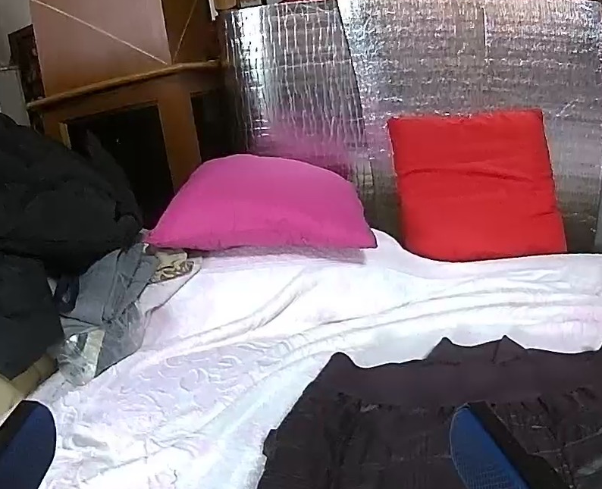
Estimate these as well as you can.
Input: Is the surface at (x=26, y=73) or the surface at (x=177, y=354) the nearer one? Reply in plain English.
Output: The surface at (x=177, y=354) is closer.
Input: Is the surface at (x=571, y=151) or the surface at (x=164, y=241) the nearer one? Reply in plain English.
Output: The surface at (x=164, y=241) is closer.
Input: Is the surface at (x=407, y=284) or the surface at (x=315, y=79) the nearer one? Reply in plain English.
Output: The surface at (x=407, y=284) is closer.
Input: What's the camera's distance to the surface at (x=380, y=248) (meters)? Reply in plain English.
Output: The camera is 0.873 metres from the surface at (x=380, y=248).
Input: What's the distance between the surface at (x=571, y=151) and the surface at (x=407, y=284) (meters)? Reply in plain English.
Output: 0.654 metres or so.
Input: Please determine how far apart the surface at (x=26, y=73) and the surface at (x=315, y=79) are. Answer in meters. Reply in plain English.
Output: Approximately 4.745 metres.
